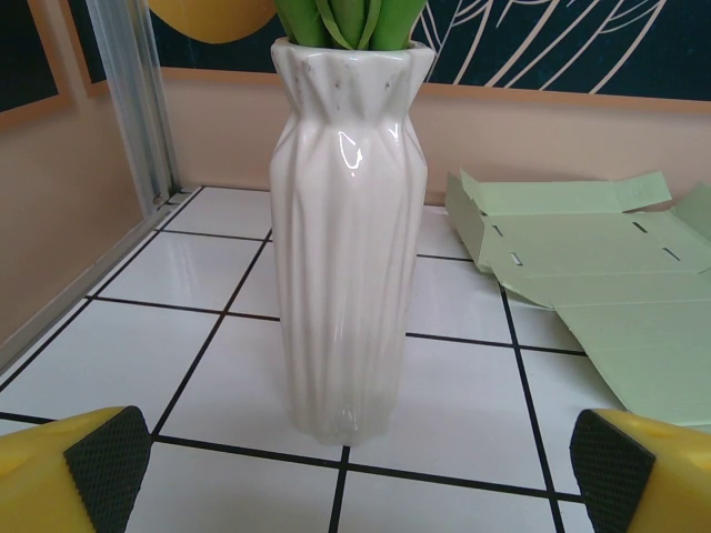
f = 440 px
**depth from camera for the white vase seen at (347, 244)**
The white vase seen at (347, 244) sits about 6.1 inches away.

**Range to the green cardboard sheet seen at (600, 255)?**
It's about 15.2 inches away.

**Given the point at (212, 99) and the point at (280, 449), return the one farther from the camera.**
The point at (212, 99), I'd say.

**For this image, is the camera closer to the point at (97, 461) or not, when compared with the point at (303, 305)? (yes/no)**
Yes

